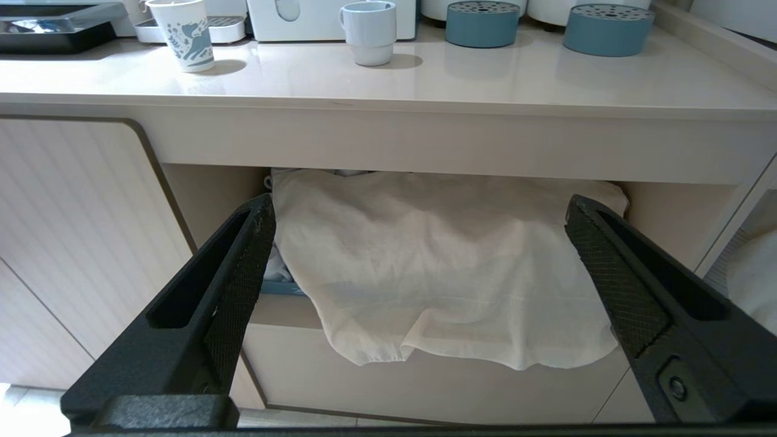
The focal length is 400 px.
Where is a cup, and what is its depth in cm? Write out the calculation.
Position in the image: (371, 50)
Endpoints: (345, 34), (396, 32)
Size in the image = √((396 - 345)² + (34 - 32)²) = 51 px
Actual size ≈ 7.2 cm
Distance = focal length · actual size / size in the image = 400 · 7.2 / 51 = 56.5 cm
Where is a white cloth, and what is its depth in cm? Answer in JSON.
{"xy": [435, 266], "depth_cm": 76.8}
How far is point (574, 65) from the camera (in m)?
0.565
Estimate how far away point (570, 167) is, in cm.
51.3
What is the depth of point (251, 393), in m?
0.982
